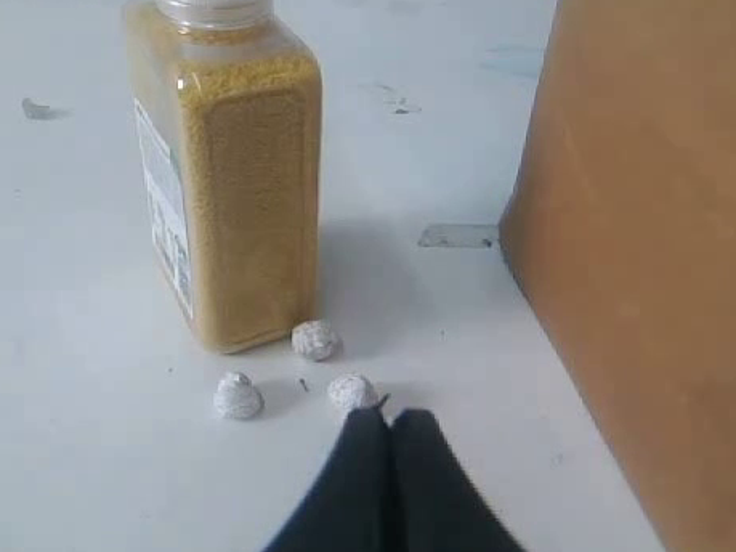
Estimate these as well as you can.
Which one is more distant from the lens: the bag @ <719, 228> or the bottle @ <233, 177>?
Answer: the bottle
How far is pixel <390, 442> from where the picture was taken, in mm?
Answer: 104 millimetres
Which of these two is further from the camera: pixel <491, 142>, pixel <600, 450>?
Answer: pixel <491, 142>
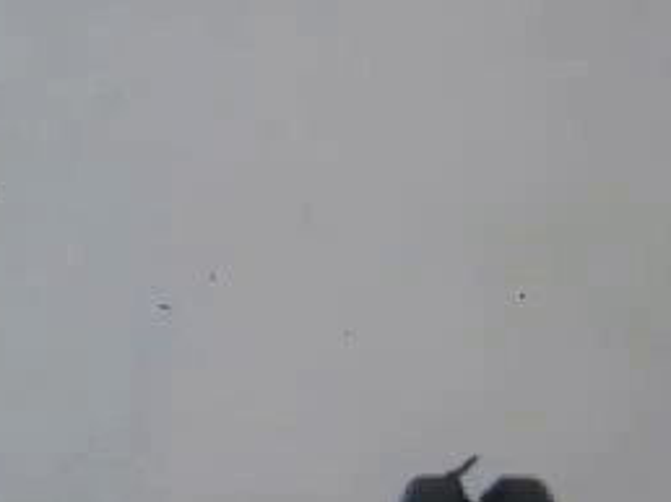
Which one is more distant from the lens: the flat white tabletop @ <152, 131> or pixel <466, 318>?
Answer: the flat white tabletop @ <152, 131>
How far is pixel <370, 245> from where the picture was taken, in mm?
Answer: 334 millimetres
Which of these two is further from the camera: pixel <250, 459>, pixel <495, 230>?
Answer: pixel <495, 230>
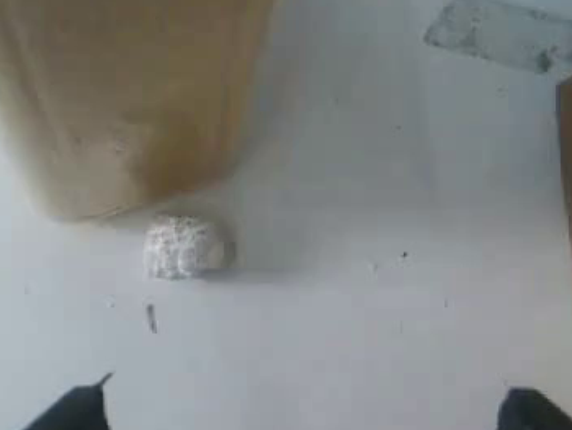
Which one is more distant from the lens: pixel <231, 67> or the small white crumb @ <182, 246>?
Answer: the small white crumb @ <182, 246>
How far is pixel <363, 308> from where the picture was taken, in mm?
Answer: 213 millimetres
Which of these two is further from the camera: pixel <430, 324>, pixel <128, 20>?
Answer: pixel <430, 324>
